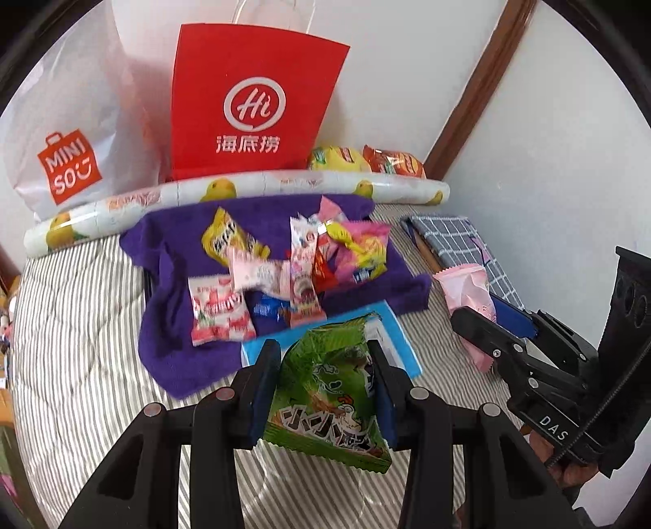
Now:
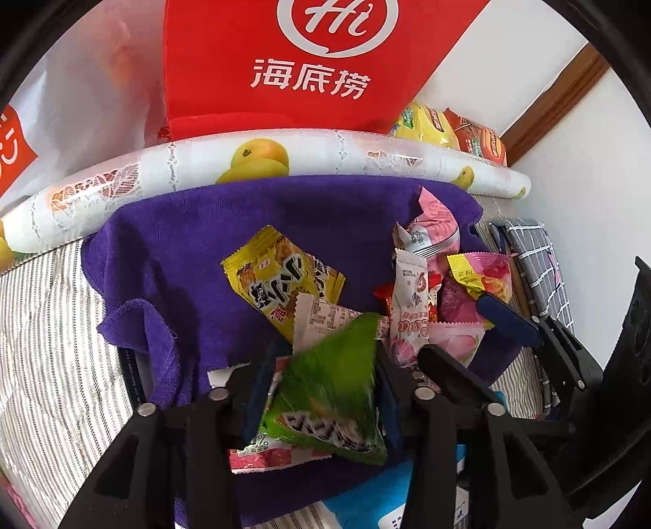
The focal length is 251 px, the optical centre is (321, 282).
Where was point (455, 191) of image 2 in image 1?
[353, 197]
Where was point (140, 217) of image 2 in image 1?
[161, 217]
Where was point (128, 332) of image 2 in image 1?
[151, 262]
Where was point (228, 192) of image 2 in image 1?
[205, 206]
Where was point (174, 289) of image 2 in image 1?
[175, 254]
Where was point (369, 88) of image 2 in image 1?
[280, 144]
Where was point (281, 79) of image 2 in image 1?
[231, 147]
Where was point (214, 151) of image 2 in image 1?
[197, 186]
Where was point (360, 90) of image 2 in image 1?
[276, 146]
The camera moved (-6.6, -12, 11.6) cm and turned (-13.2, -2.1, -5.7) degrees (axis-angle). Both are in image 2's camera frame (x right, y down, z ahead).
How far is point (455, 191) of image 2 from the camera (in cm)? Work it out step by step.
Same point in image 1: (353, 197)
Lens distortion: too large to triangulate
Depth by eye ≈ 24.1 cm
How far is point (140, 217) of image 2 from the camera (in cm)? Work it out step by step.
Same point in image 1: (161, 217)
Lens distortion: too large to triangulate
Depth by eye ≈ 13.0 cm
